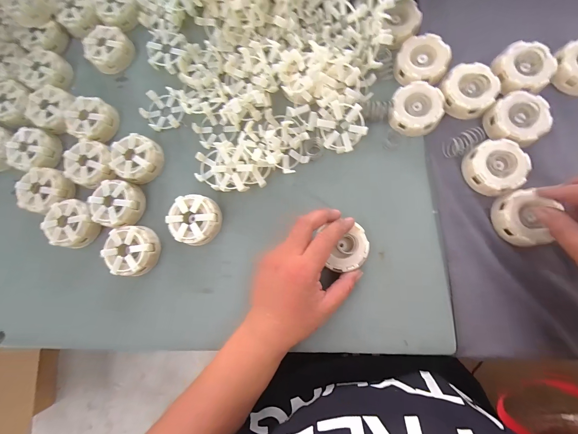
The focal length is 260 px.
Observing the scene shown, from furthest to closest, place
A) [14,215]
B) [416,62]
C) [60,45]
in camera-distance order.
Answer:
[14,215]
[60,45]
[416,62]

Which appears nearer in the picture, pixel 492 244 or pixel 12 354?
pixel 492 244

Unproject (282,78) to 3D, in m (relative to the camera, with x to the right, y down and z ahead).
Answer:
(-0.008, -0.169, 0.318)

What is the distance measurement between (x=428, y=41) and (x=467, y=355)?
1.211 ft

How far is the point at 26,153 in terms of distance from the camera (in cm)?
34.8

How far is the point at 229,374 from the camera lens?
264 mm

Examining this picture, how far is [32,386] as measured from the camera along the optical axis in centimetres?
73.1

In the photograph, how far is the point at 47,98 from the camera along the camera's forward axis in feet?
1.141

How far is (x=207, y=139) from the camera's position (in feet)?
1.166

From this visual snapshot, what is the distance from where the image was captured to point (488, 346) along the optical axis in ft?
0.928

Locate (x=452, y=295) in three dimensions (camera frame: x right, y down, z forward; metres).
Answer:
(0.188, 0.090, 0.300)

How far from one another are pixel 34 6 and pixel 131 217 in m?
0.315

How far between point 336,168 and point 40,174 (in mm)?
383

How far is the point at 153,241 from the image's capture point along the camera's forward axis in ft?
1.086

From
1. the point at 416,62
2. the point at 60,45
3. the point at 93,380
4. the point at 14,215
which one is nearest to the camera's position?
the point at 416,62

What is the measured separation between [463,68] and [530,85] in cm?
7.7

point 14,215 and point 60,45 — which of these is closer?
point 60,45

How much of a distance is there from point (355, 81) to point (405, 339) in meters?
0.310

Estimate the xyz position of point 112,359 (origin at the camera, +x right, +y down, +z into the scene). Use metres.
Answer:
(-0.652, 0.525, 0.960)

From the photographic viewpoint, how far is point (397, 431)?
21.5 cm

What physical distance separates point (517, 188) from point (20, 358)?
1.106m

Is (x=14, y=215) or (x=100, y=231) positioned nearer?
(x=100, y=231)

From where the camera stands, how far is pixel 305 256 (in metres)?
0.265
